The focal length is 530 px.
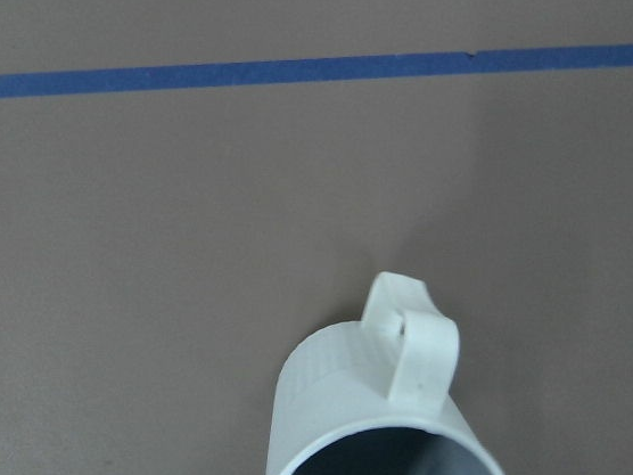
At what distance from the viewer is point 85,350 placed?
0.825 feet

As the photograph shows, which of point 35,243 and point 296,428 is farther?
point 35,243

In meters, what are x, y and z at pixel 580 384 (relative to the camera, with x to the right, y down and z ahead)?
(0.133, 0.074, 0.267)

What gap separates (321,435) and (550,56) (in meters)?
0.196

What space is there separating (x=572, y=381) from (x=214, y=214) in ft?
0.642

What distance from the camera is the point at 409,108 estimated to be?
24.6 centimetres

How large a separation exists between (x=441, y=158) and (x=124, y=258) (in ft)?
0.509

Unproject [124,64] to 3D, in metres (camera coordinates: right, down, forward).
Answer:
(-0.085, -0.077, 0.236)

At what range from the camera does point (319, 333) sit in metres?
0.249

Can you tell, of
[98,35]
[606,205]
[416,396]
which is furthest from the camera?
[606,205]

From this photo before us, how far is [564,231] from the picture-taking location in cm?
25.7

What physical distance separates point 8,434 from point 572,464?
28.5cm

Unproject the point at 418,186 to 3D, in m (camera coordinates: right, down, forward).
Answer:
(0.048, -0.024, 0.251)

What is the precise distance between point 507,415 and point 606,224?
0.106 metres

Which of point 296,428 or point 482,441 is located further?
point 482,441

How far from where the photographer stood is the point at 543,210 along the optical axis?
25.5 cm

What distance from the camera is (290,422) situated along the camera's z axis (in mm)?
191

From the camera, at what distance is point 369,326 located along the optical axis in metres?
0.239

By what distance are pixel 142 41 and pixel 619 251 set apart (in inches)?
9.61

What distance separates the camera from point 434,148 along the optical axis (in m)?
0.249

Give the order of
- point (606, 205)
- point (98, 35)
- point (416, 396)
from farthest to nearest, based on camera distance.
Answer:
point (606, 205)
point (98, 35)
point (416, 396)

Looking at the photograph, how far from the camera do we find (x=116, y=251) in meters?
0.246
